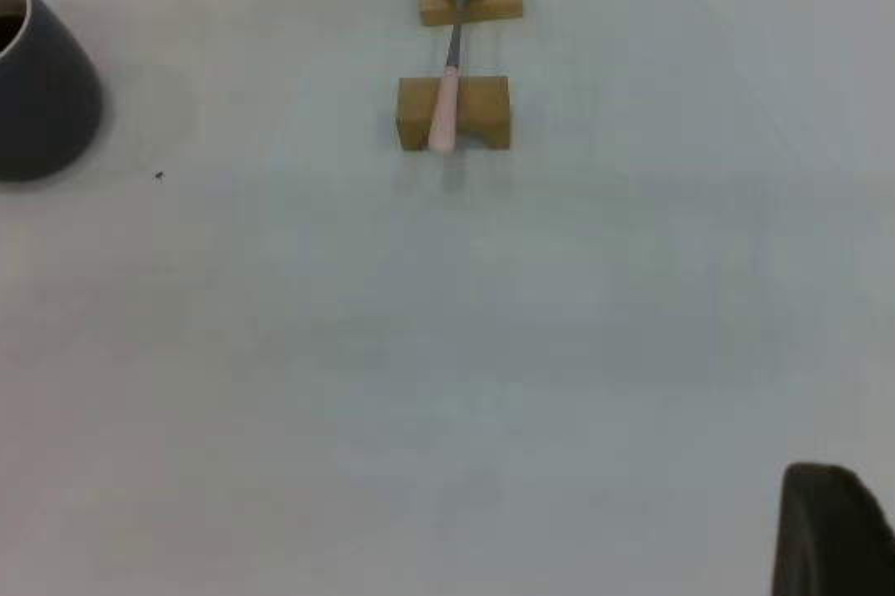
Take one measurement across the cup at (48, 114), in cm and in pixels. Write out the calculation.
Real span ≈ 8.8 cm
Endpoints: (48, 7), (48, 176)
Apparent span = 176 − 7 = 169 px
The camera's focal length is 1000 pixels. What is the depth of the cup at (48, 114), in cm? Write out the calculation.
Depth = focal length × real span ÷ apparent span = 1000 × 8.8 ÷ 169 = 52.1 cm
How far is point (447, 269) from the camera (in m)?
0.51
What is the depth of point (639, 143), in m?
0.55
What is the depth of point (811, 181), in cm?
53.5
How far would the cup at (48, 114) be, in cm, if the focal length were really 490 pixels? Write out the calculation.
Depth = focal length × real span ÷ apparent span = 490 × 8.8 ÷ 169 = 25.5 cm
